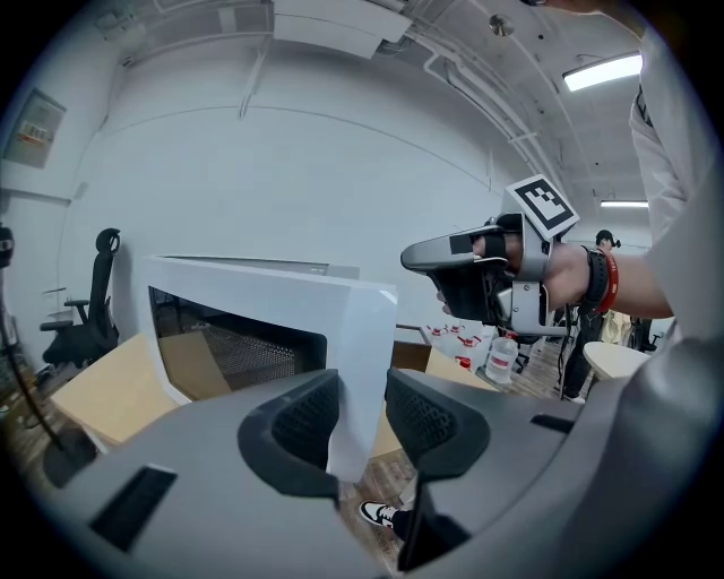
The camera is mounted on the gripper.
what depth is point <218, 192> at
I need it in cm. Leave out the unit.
91.0
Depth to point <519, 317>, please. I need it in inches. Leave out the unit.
5.3
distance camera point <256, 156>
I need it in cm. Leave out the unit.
94.6
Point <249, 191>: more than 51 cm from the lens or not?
Yes
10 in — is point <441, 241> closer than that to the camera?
Yes
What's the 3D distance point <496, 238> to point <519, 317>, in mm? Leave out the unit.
84
